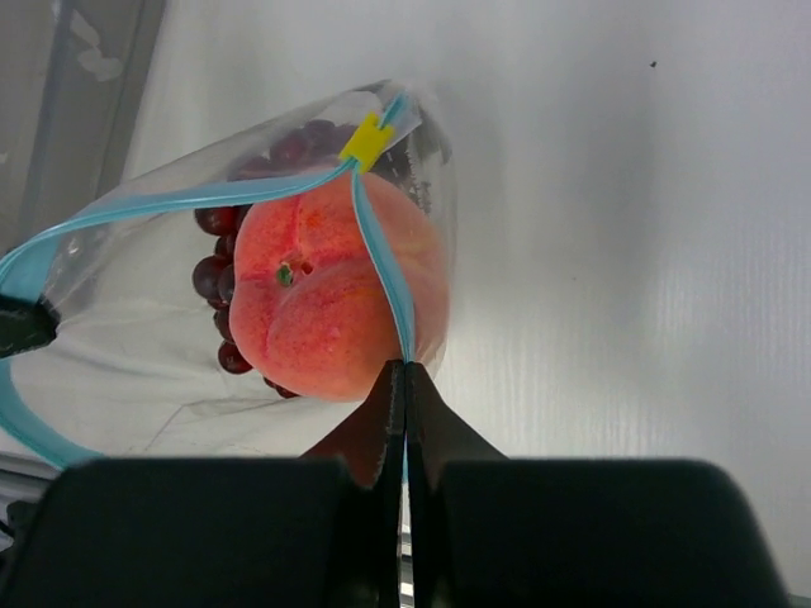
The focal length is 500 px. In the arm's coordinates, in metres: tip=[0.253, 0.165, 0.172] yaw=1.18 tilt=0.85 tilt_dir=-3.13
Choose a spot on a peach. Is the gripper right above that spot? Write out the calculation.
Peach: pixel (311, 313)
Where the gripper would land: (518, 314)
Error right in the picture ≈ -0.029 m
Error up in the picture ≈ 0.018 m
Picture right, in the arm's axes = (cos(yaw), sin(yaw)) = (cos(1.18), sin(1.18)) = (0.381, 0.925)
Picture up, in the arm's axes = (-sin(yaw), cos(yaw)) = (-0.925, 0.381)
Move = error right × picture right + error up × picture up = -0.029 × (0.381, 0.925) + 0.018 × (-0.925, 0.381) = (-0.028, -0.020) m
New position = tip + move = (0.253, 0.165) + (-0.028, -0.020) = (0.225, 0.145) m
Distance to move = √((-0.028)² + (-0.020)²) = 0.034 m
Lined up (within 0.02 m)? 0.034 ≥ 0.02, so no
